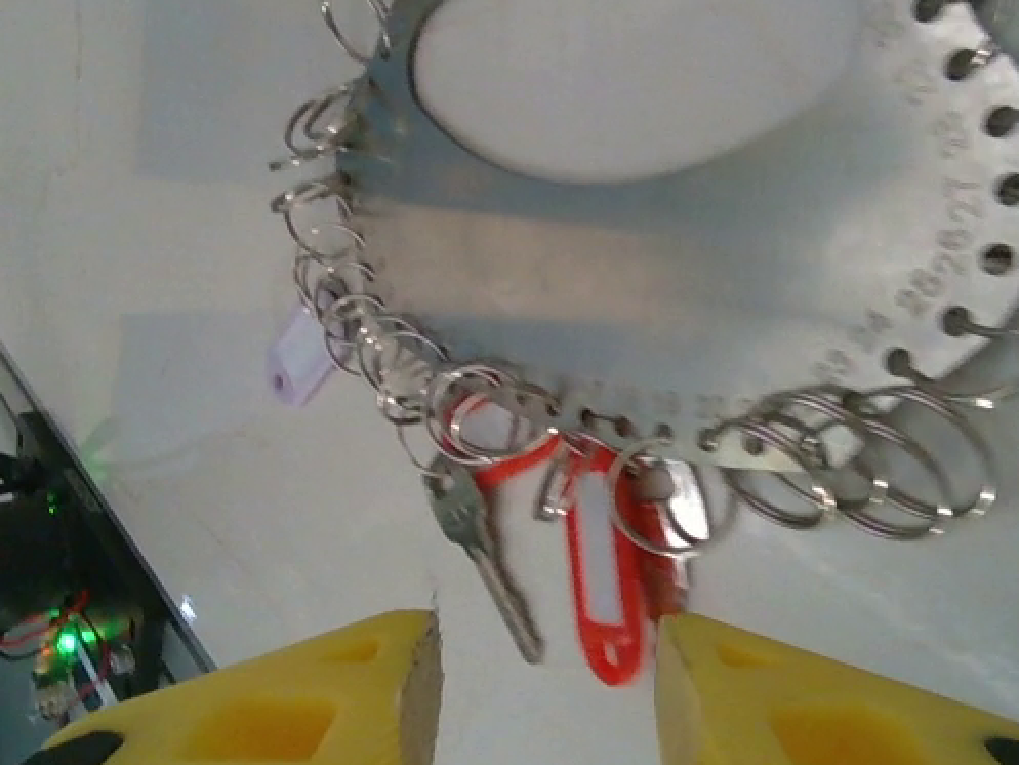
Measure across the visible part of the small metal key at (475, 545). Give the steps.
Physical span ≈ 4.7 cm
Opposite edges: (440, 458), (514, 642)
Span in pixels = √((514 − 440)² + (642 − 458)²) = 198 px
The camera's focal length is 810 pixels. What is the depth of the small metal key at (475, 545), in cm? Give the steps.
Distance from the camera = focal length × physical span / span in pixels = 810 × 4.7 / 198 = 19.2 cm
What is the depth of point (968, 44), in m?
0.110
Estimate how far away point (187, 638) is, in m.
0.337
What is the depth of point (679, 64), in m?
0.146
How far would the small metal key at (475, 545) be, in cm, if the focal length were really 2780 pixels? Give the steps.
Distance from the camera = focal length × physical span / span in pixels = 2780 × 4.7 / 198 = 66.0 cm
